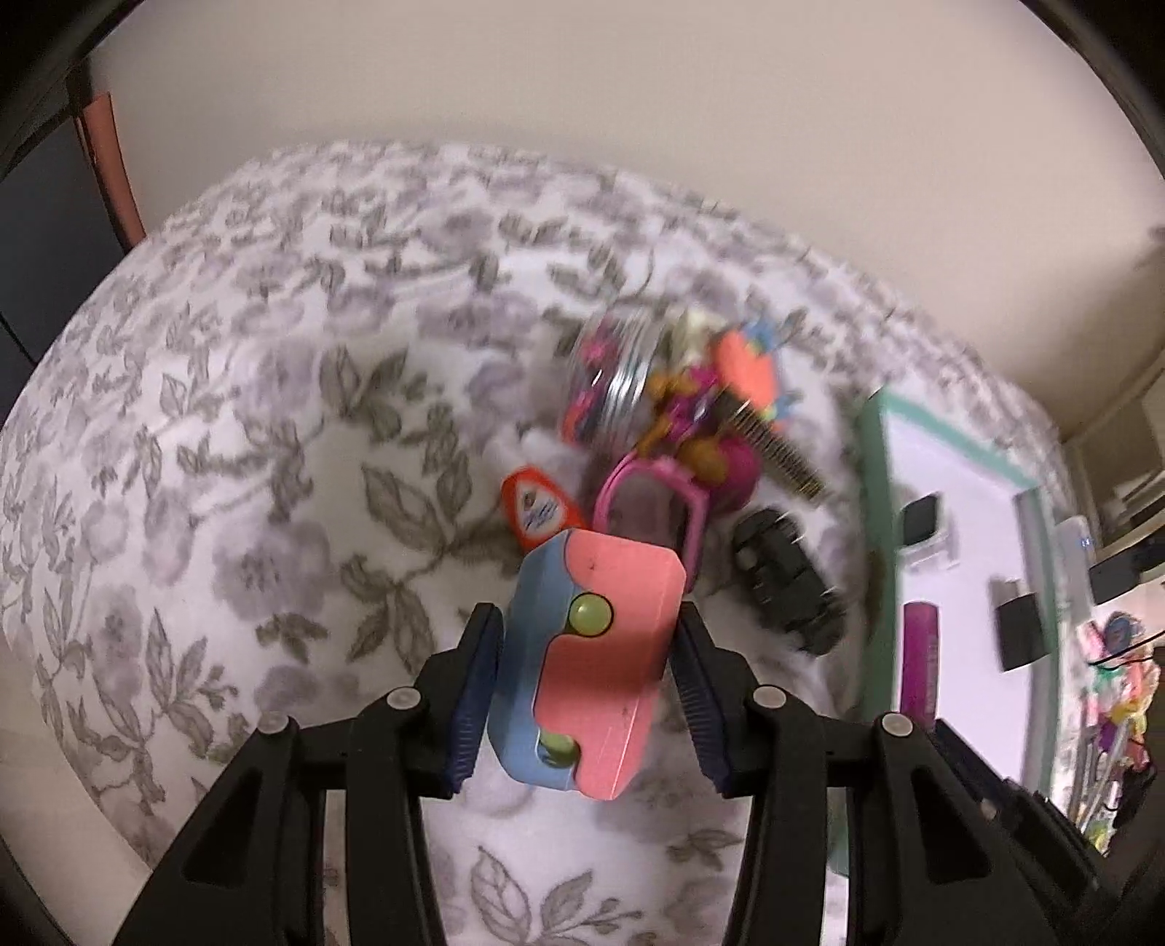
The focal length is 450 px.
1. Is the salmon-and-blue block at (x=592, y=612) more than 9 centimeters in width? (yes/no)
no
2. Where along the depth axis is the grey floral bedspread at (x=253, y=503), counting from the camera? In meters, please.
The grey floral bedspread at (x=253, y=503) sits about 0.192 meters away.
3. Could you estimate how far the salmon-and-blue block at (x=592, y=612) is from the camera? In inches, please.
Close to 4.1 inches.
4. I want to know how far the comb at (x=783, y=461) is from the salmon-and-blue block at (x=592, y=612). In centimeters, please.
It's about 15.3 centimeters.
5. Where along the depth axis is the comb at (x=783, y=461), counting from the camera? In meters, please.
The camera is 0.210 meters from the comb at (x=783, y=461).
